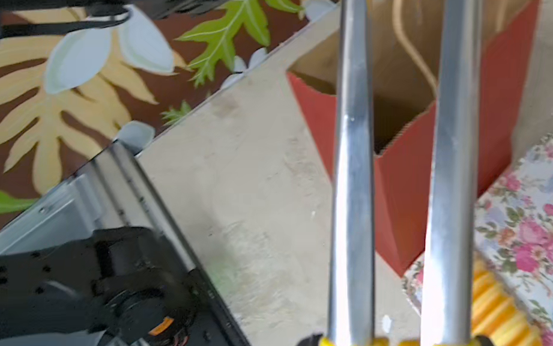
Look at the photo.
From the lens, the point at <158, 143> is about 71.7 cm away.
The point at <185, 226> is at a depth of 62.3 cm.
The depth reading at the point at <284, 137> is 63.7 cm.
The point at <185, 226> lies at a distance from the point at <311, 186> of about 17.9 cm.
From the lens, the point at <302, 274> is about 52.6 cm away.
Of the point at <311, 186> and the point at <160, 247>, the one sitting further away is the point at <311, 186>.
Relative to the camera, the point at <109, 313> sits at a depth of 43.9 cm.
